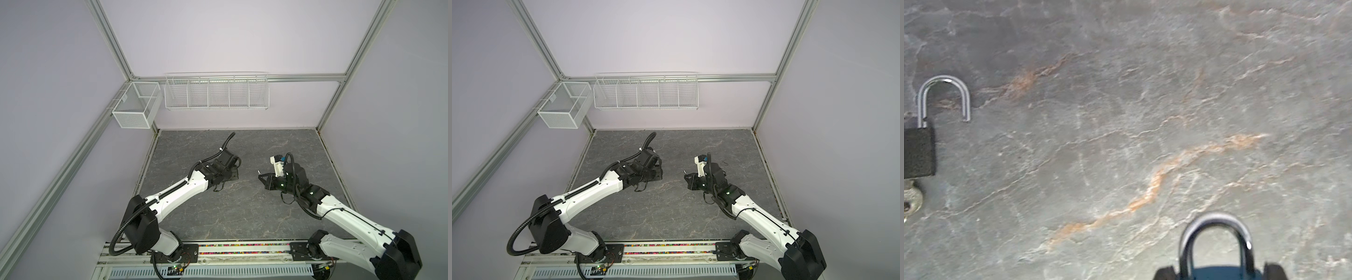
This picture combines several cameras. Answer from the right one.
Measured in 3D, the distance from point [1327, 255] to point [1250, 53] is 173 millimetres.
Seen from the camera, point [1250, 53] lies at a depth of 257 millimetres.
The estimated depth of point [1100, 269] from the camera is 251 millimetres.
From where the picture was taken, point [1327, 255] is about 258 millimetres away.
The range from the camera to point [1299, 249] is 257 millimetres.
The vector from point [1307, 160] to point [1100, 269] has a length of 181 millimetres.
From the lens, point [1307, 160] is about 258 millimetres away.
